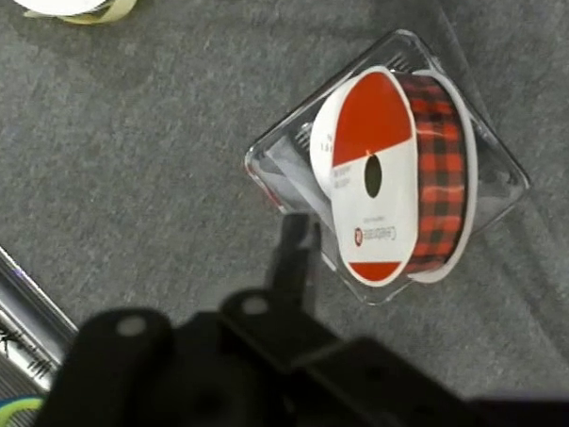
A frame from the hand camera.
The Euclidean distance from the red ribbon at x=438, y=181 to the white spool at x=323, y=148 measures 10.8 cm.
The distance separating pixel x=256, y=57 and pixel x=366, y=12 is roughly 6.6 cm.
The z-distance from the camera to the red ribbon at x=438, y=181 is 26.7 cm.
Seen from the camera, of pixel x=256, y=57 and pixel x=439, y=405 the further one is pixel x=256, y=57.
Pixel x=17, y=193 appears at a camera distance of 42.9 cm.
